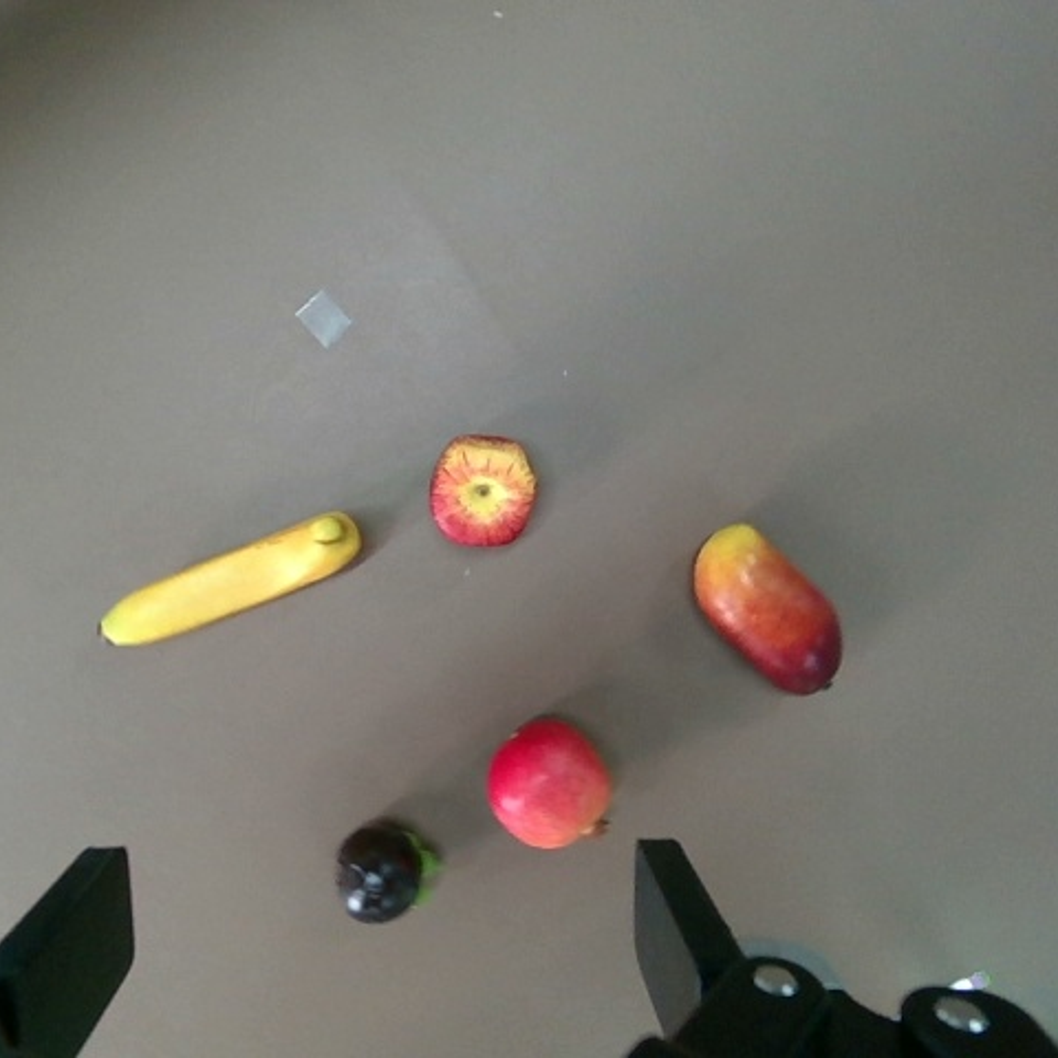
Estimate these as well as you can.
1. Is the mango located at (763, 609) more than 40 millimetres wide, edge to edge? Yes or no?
Yes
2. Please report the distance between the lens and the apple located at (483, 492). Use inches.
It's roughly 20.0 inches from the lens.
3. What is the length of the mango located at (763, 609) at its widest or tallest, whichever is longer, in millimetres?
About 115 millimetres.
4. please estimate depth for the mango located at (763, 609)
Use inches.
That's 20.7 inches.
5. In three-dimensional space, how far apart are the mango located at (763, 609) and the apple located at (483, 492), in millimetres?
About 189 millimetres.
